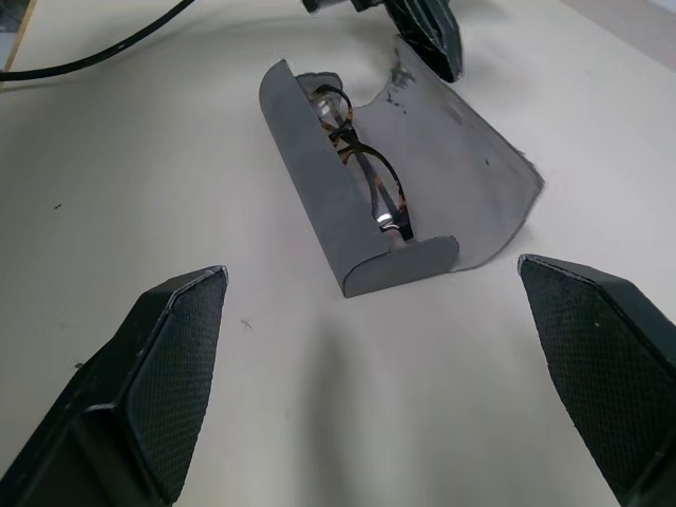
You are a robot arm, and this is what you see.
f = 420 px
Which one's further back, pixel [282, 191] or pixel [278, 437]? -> pixel [282, 191]
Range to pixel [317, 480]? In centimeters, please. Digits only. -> 13.9
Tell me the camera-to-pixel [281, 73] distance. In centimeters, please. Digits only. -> 24.1
